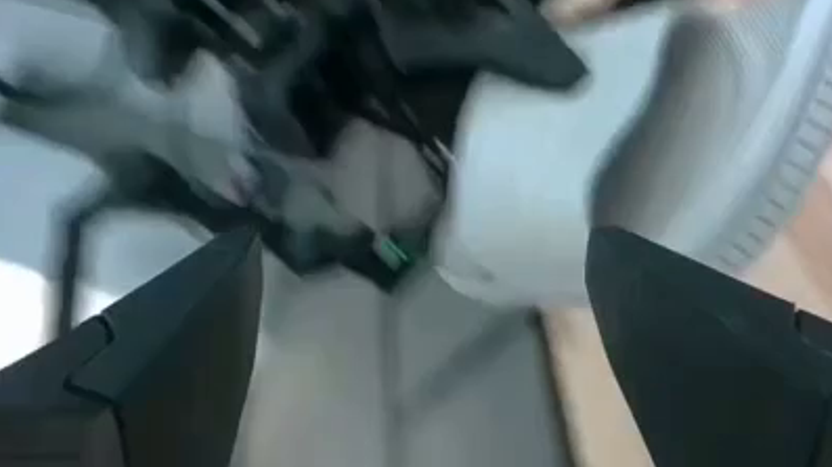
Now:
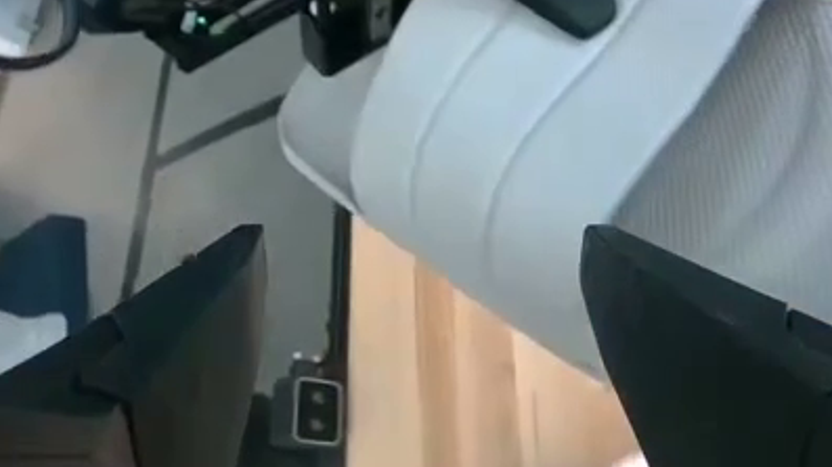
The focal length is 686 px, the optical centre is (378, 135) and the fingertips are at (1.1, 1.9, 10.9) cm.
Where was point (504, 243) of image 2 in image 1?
[532, 227]
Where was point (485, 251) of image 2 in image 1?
[528, 238]
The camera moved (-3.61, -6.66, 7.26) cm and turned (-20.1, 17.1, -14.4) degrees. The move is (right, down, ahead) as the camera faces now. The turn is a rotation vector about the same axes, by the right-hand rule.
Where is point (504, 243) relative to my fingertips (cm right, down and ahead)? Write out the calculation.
In image 1: (532, 227)
Lens distortion: small
Corrected for the turn = (532, 227) rotated by (20.1, -17.1, 14.4) degrees = (328, -6)
Parallax in y = -6 - 243 = -249 px
Pixels from centre = -6 - 135 = -141 px
Depth = (focal length × move down - pixels from centre × move ahead) / parallax = (686 × (-6.66) - (-141) × 7.26) / (-249) = (-4568.76 - (-1023.66)) / (-249) = -3545.1 / (-249) = 14.2 cm
Right of the camera = (x - centre x) × depth / focal length = (504 - 378) × 14.2 / 686 = 2.6 cm
Down from the camera = (y - centre y) × depth / focal length = (243 - 135) × 14.2 / 686 = 2.2 cm
From the fingertips = (right, down, depth) - fingertips = (2.6, 2.2, 14.2) - (1.1, 1.9, 10.9) = (1.5, 0.3, 3.3) cm
Would the fingertips close on that exact spot? no
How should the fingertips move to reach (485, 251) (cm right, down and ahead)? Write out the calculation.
In image 1: (528, 238)
Lens distortion: small
Corrected for the turn = (528, 238) rotated by (20.1, -17.1, 14.4) degrees = (322, 4)
Parallax in y = 4 - 251 = -247 px
Pixels from centre = 4 - 135 = -131 px
Depth = (focal length × move down - pixels from centre × move ahead) / parallax = (686 × (-6.66) - (-131) × 7.26) / (-247) = (-4568.76 - (-951.06)) / (-247) = -3617.7 / (-247) = 14.6 cm
Right of the camera = (x - centre x) × depth / focal length = (485 - 378) × 14.6 / 686 = 2.3 cm
Down from the camera = (y - centre y) × depth / focal length = (251 - 135) × 14.6 / 686 = 2.5 cm
From the fingertips = (right, down, depth) - fingertips = (2.3, 2.5, 14.6) - (1.1, 1.9, 10.9) = (1.2, 0.6, 3.7) cm
Would the fingertips close on that exact spot? no
